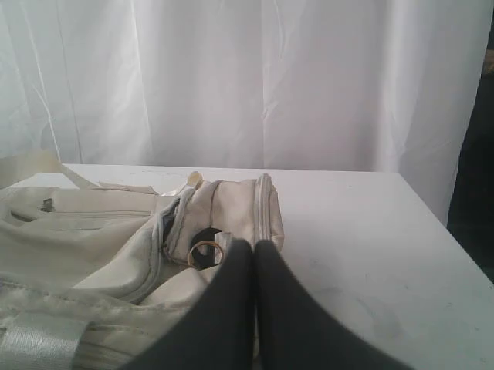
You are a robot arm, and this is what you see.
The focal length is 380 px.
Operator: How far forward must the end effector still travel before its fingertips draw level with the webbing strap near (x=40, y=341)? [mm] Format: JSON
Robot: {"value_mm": 66}
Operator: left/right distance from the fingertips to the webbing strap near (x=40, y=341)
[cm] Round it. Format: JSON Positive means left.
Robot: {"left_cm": 11}
